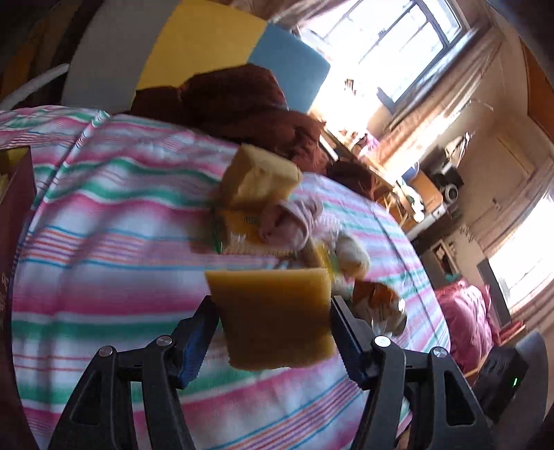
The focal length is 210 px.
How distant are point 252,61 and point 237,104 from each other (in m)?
0.578

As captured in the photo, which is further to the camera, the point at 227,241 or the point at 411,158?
the point at 411,158

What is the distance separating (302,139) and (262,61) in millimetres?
608

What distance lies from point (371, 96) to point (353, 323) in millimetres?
1591

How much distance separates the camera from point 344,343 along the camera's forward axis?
83 mm

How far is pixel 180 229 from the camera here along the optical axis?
0.641 ft

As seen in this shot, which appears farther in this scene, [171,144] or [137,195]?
[171,144]

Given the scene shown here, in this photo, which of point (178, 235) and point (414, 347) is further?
point (414, 347)

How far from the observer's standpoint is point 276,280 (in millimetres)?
102

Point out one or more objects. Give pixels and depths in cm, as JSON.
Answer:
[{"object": "yellow sponge", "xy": [277, 315], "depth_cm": 9.9}]

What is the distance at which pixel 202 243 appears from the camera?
201 mm

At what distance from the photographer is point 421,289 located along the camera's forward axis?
46.3 cm

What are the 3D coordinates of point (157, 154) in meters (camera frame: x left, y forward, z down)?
(0.151, 0.233, -0.114)

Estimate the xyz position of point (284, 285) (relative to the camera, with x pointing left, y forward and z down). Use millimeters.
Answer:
(-6, 102, 21)

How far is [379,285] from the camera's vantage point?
0.241 meters

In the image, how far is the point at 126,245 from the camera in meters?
0.149

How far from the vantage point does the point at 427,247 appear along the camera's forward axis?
2177mm

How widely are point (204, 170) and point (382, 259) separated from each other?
39.0 cm
